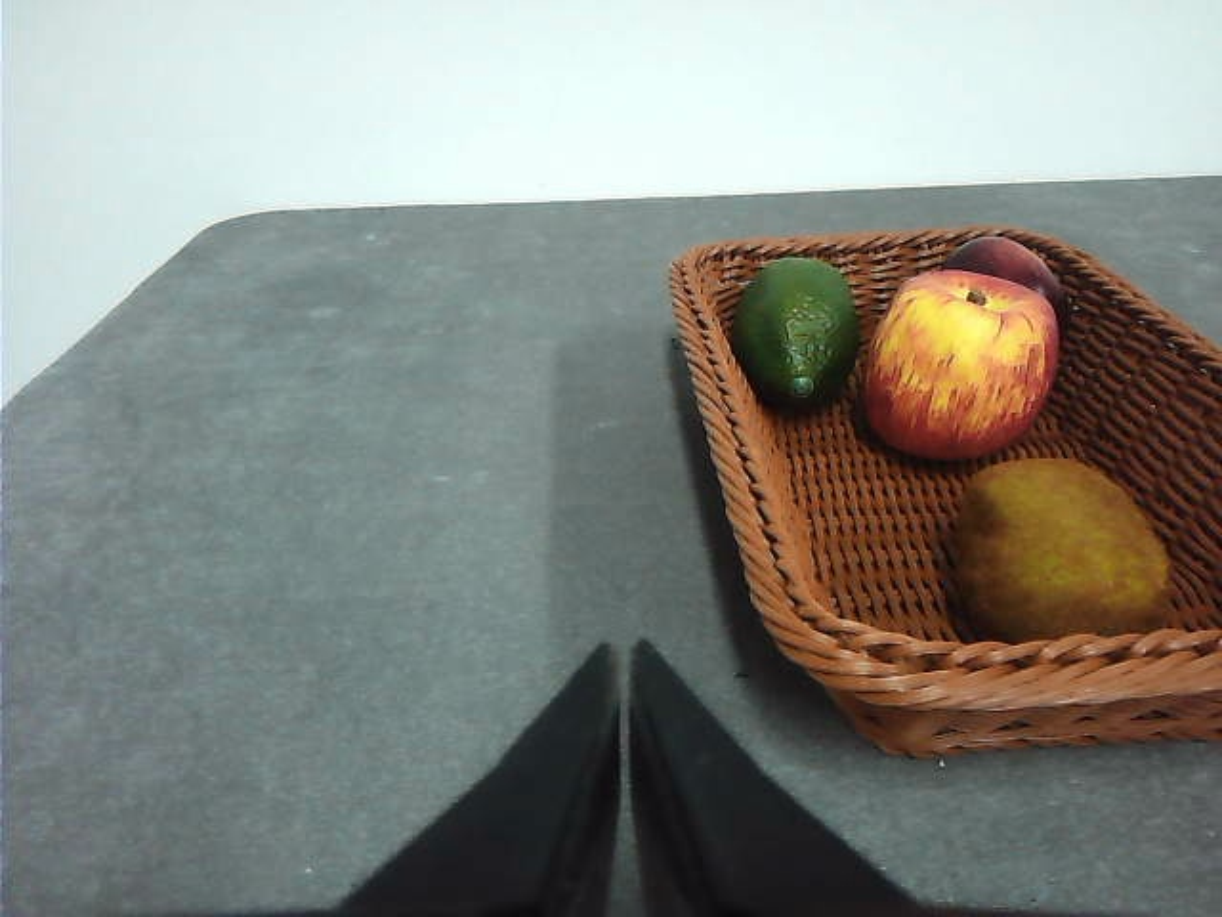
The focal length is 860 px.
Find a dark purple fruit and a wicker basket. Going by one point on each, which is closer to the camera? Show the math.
Dark purple fruit: pixel (1011, 260), depth ≈ 37.0 cm
Wicker basket: pixel (802, 575), depth ≈ 21.9 cm
Depths: 21.9 < 37.0
Closer: wicker basket
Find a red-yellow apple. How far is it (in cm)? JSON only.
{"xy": [959, 362], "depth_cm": 31.4}
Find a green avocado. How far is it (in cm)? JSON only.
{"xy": [797, 325], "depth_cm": 36.1}
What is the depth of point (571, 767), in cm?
8.7
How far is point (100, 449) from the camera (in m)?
0.390
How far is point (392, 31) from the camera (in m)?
0.617
